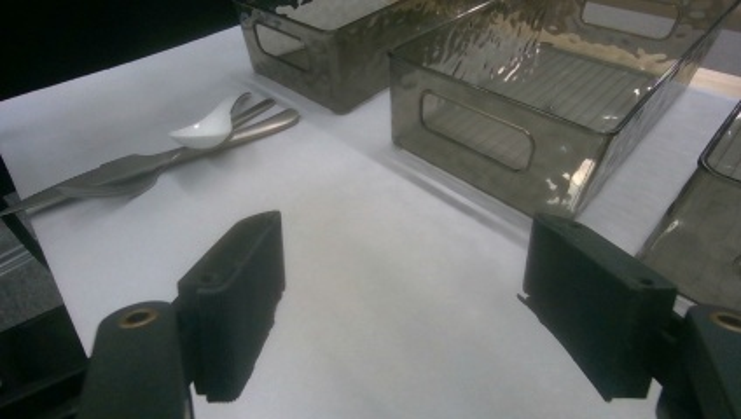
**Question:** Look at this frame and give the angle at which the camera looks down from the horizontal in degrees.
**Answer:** 46

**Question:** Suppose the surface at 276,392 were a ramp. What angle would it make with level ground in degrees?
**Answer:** 0

